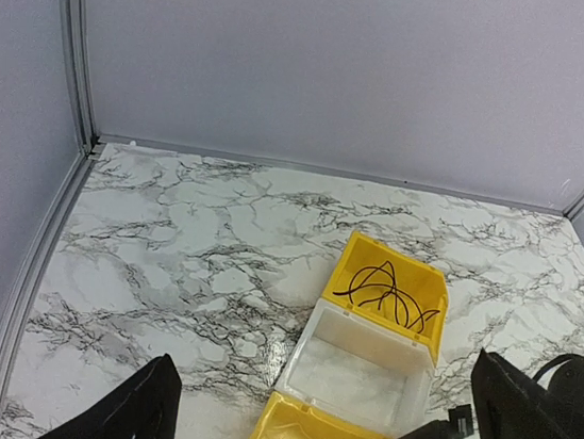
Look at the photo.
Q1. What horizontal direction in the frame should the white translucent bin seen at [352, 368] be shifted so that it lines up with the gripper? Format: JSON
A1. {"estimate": "left"}

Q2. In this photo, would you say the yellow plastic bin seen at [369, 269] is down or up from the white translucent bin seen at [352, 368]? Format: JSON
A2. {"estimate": "up"}

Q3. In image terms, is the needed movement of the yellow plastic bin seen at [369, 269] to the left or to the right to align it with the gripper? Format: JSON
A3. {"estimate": "left"}

